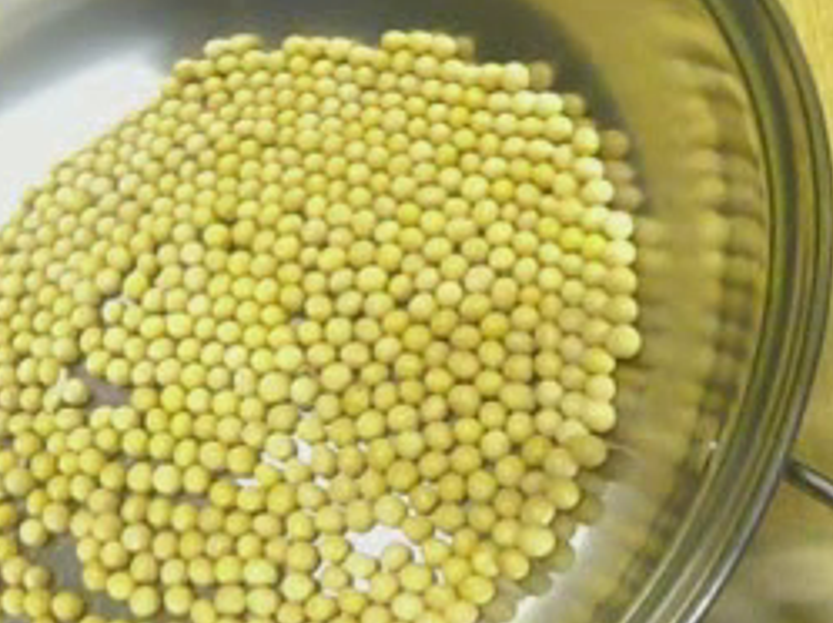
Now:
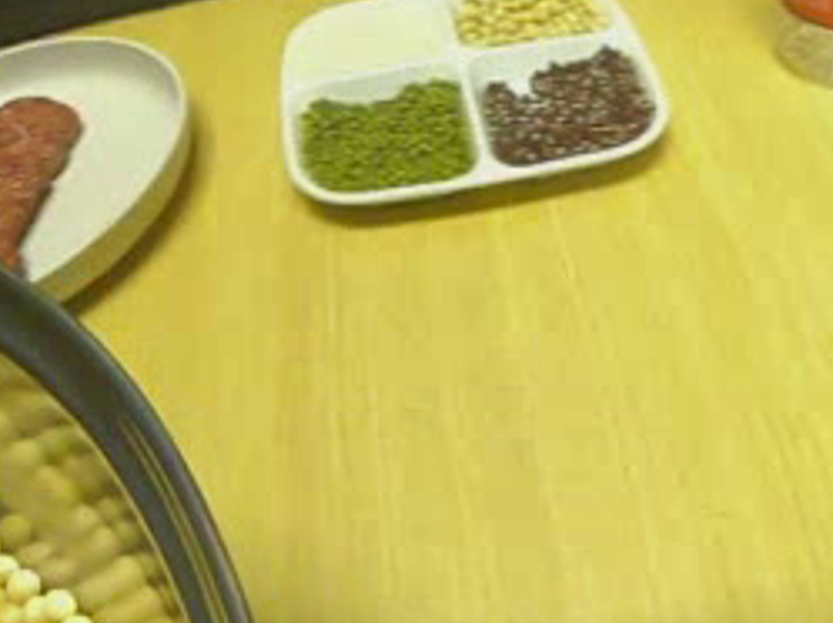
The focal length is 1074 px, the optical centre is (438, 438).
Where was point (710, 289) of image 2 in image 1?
out of view
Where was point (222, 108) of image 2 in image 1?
out of view
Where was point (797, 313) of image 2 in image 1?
out of view
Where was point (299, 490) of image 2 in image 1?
out of view
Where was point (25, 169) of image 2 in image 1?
out of view
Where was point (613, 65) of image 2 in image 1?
out of view
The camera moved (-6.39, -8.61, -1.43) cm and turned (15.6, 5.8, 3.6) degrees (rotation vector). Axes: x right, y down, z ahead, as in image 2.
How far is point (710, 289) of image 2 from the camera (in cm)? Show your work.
In image 1: out of view, so can't triangulate
Depth ≈ 36.0 cm
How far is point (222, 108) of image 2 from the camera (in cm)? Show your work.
In image 1: out of view, so can't triangulate
Depth ≈ 47.5 cm
